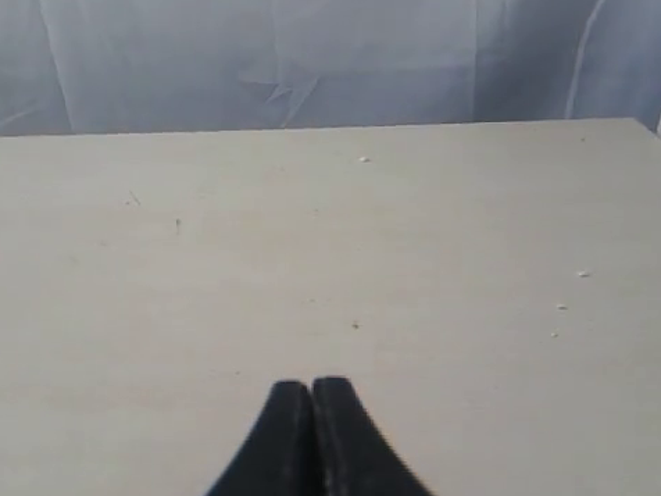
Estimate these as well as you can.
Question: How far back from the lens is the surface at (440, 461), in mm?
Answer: 343

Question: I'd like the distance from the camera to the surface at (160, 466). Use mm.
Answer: 341

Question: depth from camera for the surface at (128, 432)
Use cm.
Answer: 36.1

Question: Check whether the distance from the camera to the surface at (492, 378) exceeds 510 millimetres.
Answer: No

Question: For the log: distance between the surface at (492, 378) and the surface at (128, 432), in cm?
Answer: 20.3

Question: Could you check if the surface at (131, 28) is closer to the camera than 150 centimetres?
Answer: Yes

